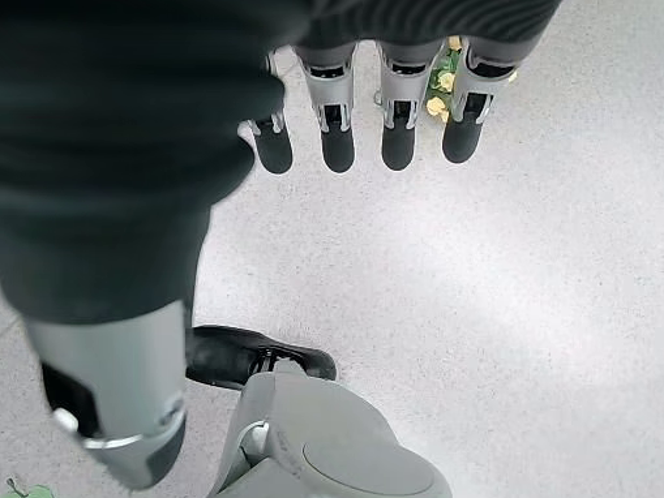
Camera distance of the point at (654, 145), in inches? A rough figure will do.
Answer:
23
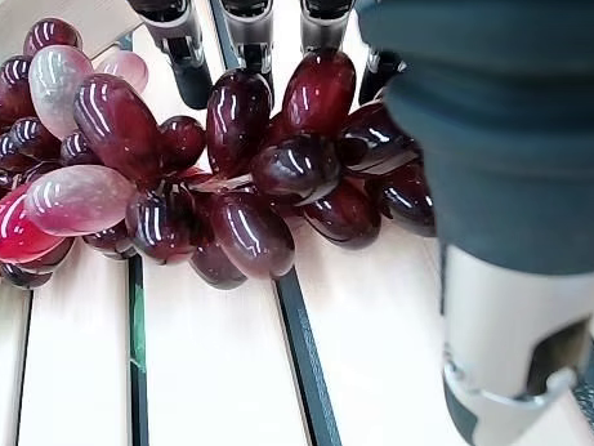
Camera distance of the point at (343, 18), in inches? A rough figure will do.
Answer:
5
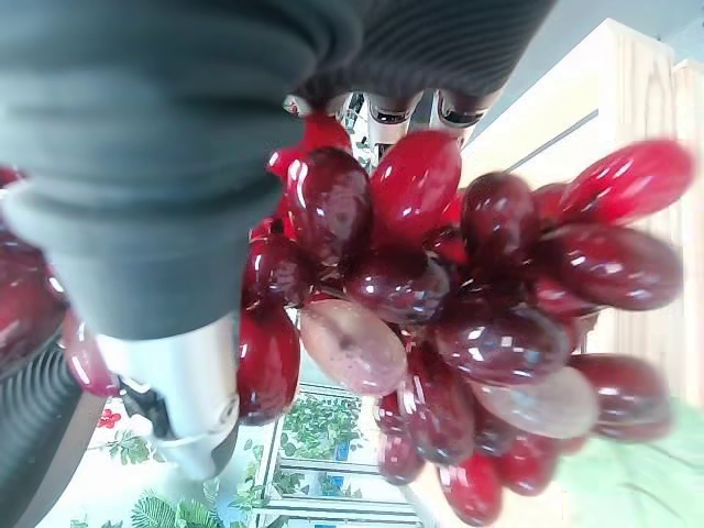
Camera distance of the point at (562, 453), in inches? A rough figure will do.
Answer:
4
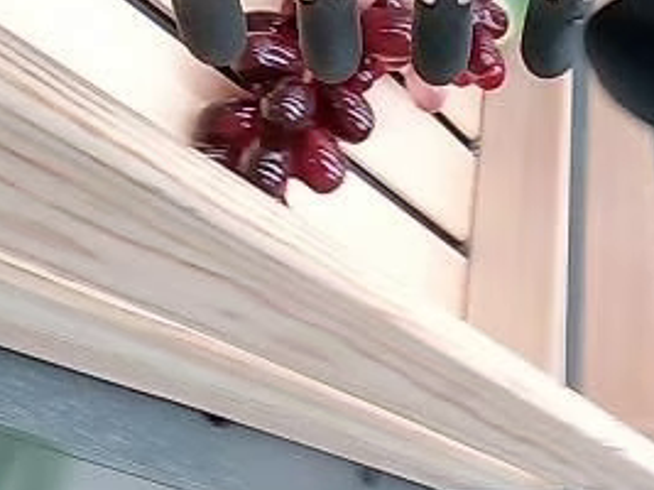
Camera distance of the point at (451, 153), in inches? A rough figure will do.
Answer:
16
